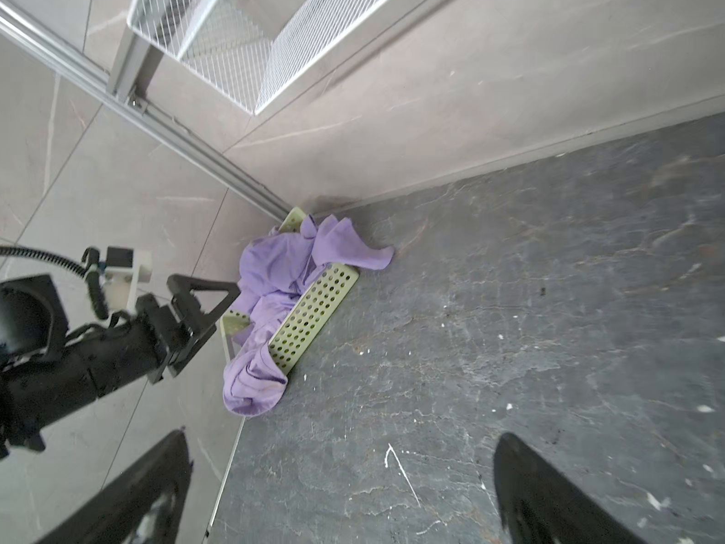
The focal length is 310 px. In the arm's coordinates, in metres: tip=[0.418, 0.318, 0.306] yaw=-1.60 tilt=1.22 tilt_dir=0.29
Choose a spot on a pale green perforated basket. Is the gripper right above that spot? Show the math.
Pale green perforated basket: at (323, 296)
Going straight down, the gripper lands at: (555, 485)
Error right in the picture ≈ -0.247 m
Error up in the picture ≈ 0.263 m
Picture right, in the arm's axes = (cos(yaw), sin(yaw)) = (cos(-1.60), sin(-1.60)) = (-0.029, -1.000)
Picture up, in the arm's axes = (-sin(yaw), cos(yaw)) = (1.000, -0.029)
Move = error right × picture right + error up × picture up = -0.247 × (-0.029, -1.000) + 0.263 × (1.000, -0.029) = (0.270, 0.239) m
Target = tip + move = (0.418, 0.318) + (0.270, 0.239) = (0.688, 0.557) m
Distance to move = √(0.270² + 0.239²) = 0.361 m
Lined up (within 0.02 m)? 0.361 ≥ 0.02, so no
